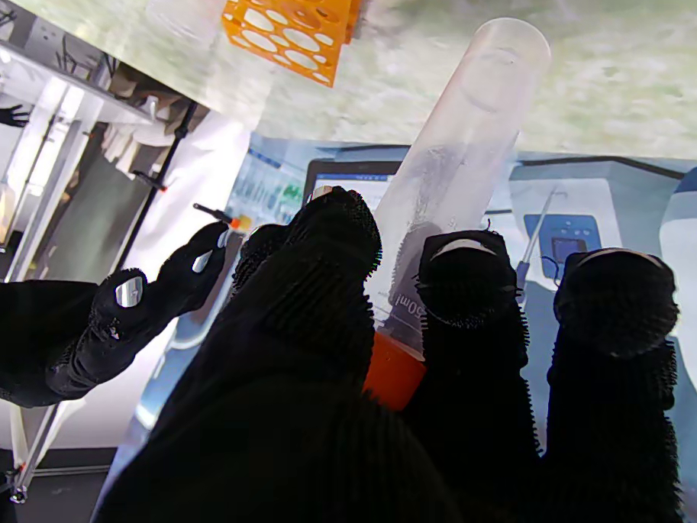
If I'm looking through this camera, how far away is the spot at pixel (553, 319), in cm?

Close to 54.3 centimetres.

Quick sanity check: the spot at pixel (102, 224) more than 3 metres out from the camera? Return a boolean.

false

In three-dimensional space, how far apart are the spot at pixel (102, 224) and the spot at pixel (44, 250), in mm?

That's roughly 782 millimetres.

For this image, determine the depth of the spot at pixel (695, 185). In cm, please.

I'd estimate 48.0 centimetres.

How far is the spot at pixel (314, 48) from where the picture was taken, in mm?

Somewhere near 335 millimetres.

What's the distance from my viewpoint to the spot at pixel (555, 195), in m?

It's 0.600 metres away.

